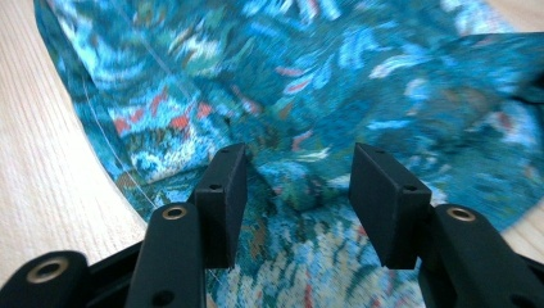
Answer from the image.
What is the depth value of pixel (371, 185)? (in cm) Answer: 8.9
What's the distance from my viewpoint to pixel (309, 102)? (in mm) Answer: 144
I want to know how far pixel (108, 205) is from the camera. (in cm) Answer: 12.1
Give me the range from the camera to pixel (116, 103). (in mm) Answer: 138
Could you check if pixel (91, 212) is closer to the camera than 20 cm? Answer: Yep.
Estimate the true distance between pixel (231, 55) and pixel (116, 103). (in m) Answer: 0.066
